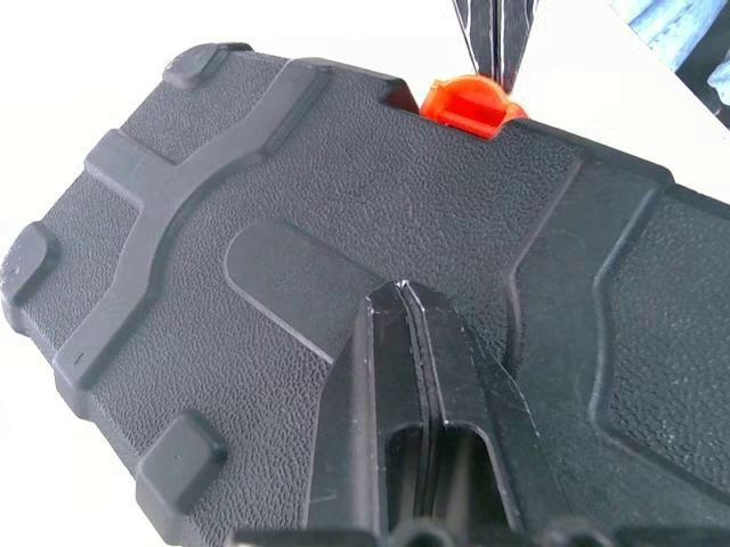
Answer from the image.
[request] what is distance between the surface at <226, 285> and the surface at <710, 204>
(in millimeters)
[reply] 118 mm
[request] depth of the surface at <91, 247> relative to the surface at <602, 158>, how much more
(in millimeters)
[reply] 47 mm
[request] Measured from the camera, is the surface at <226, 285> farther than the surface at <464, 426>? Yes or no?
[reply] yes
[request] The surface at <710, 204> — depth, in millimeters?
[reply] 99 mm
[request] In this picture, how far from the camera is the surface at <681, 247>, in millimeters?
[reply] 96 mm
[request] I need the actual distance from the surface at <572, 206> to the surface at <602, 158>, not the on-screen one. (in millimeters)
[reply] 15 mm
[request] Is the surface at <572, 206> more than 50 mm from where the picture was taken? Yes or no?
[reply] yes
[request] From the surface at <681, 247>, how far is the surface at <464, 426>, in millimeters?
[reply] 72 mm
